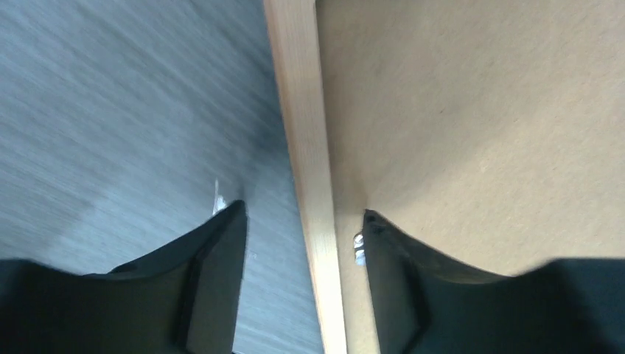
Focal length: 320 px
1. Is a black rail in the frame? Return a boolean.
false
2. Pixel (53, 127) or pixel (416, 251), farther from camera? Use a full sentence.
Seen from the camera, of pixel (53, 127) and pixel (416, 251) the further one is pixel (53, 127).
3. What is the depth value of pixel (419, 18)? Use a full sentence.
Pixel (419, 18) sits 11.5 centimeters from the camera.
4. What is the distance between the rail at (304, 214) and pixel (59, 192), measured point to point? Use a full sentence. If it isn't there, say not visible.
The actual distance between the rail at (304, 214) and pixel (59, 192) is close to 10.8 centimeters.
